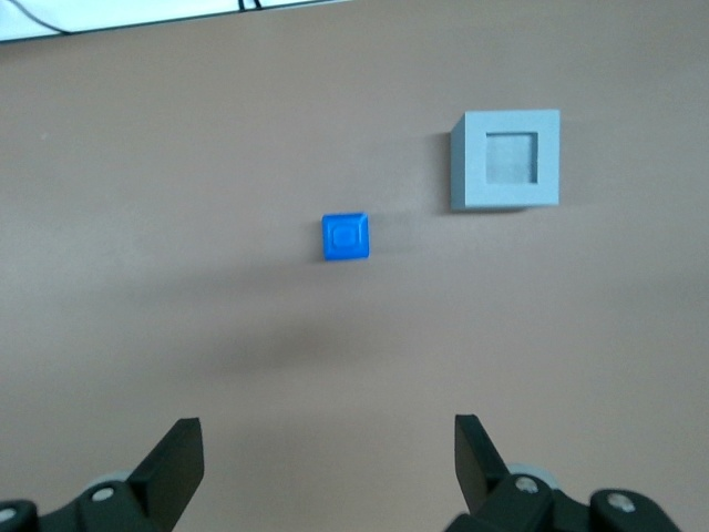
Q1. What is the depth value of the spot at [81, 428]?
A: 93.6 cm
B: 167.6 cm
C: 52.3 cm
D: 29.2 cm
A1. C: 52.3 cm

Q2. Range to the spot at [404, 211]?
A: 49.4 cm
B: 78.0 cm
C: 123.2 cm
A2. A: 49.4 cm

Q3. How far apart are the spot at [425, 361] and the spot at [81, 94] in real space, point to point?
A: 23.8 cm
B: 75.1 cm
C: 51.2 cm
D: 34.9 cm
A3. C: 51.2 cm

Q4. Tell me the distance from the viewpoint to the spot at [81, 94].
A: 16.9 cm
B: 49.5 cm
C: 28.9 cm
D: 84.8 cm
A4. B: 49.5 cm

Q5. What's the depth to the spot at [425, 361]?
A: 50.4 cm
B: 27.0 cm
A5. A: 50.4 cm

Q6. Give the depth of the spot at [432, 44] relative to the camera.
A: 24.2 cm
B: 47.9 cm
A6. B: 47.9 cm

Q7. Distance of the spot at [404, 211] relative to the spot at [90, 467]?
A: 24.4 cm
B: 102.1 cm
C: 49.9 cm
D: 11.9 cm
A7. C: 49.9 cm

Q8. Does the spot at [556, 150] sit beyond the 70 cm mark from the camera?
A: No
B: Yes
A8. A: No

